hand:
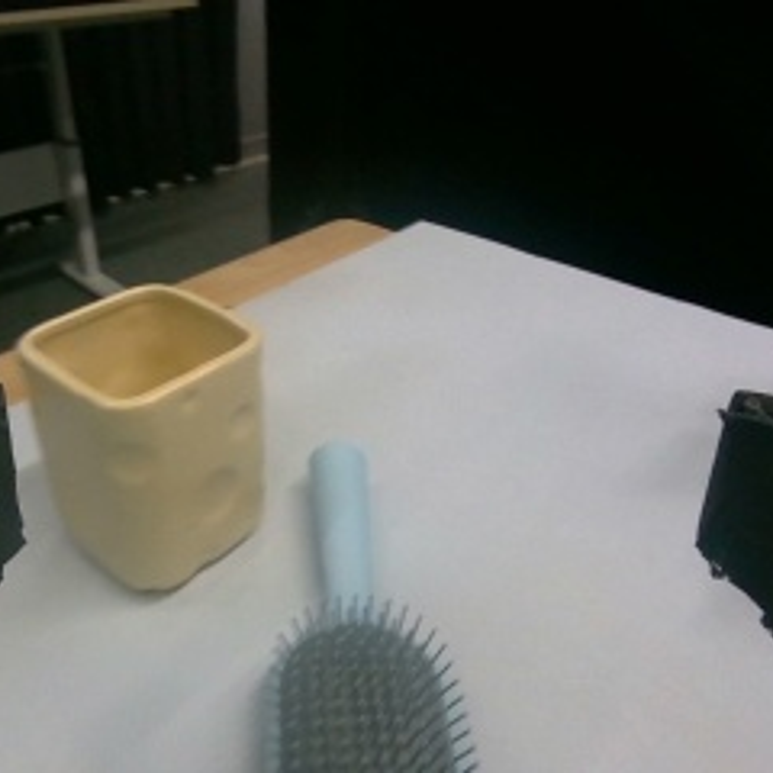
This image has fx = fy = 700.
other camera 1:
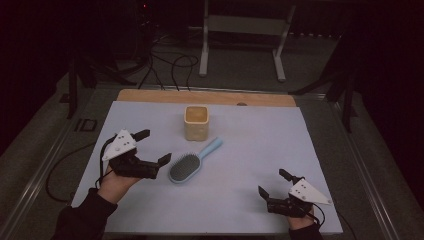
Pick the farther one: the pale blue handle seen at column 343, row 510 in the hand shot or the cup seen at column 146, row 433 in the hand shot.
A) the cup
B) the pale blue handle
B
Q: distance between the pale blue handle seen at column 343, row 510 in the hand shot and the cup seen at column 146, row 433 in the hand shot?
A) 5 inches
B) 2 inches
A
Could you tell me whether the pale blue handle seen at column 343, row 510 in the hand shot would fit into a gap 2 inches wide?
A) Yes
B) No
A
